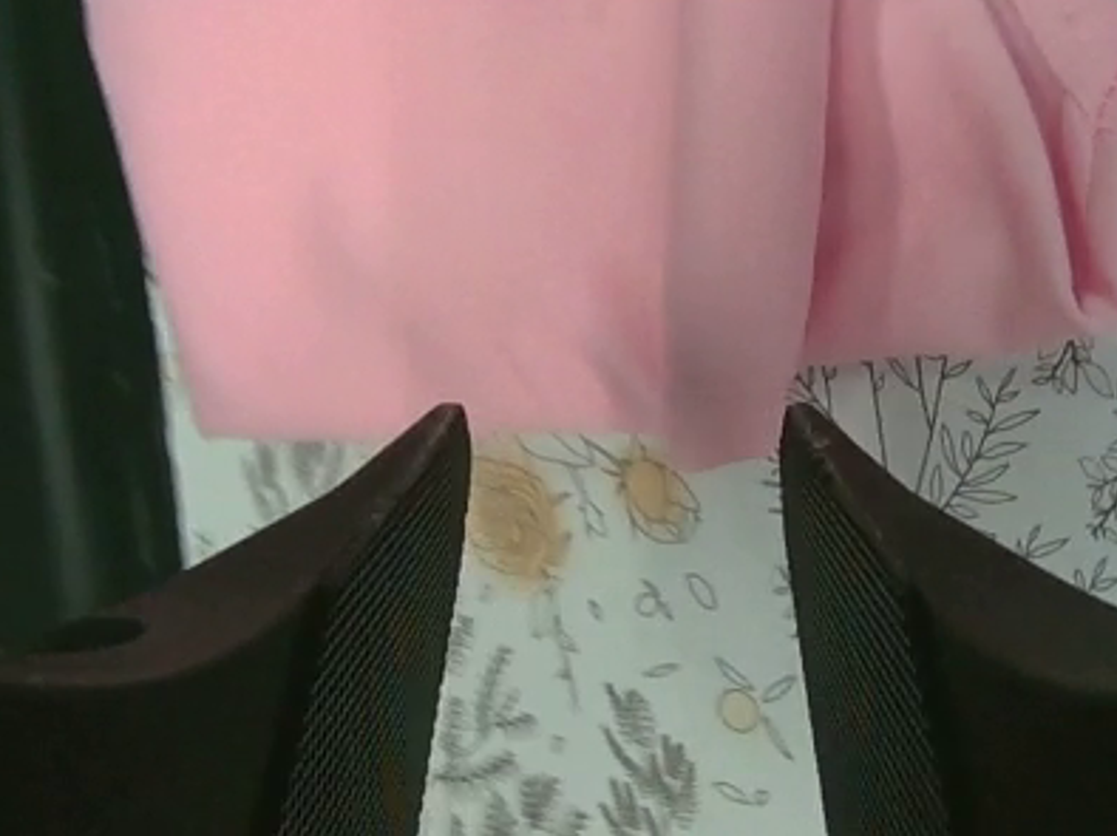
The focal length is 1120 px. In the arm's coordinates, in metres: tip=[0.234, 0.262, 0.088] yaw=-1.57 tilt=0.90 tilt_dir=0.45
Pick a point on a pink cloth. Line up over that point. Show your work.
Pink cloth: pixel (610, 21)
Where the gripper would land: (755, 379)
Gap right in the image: about -0.031 m
Gap up in the image: about 0.062 m
Image right, in the arm's axes = (cos(yaw), sin(yaw)) = (cos(-1.57), sin(-1.57)) = (0.001, -1.000)
Image up, in the arm's axes = (-sin(yaw), cos(yaw)) = (1.000, 0.001)
Move = gap right * image right + gap up * image up = -0.031 * (0.001, -1.000) + 0.062 * (1.000, 0.001) = (0.062, 0.031) m
Goal = tip + move = (0.234, 0.262) + (0.062, 0.031) = (0.296, 0.293) m
Length of the move = sqrt(0.062^2 + 0.031^2) = 0.069 m
Lined up to begin with (within 0.02 m)? 0.069 >= 0.02, so no
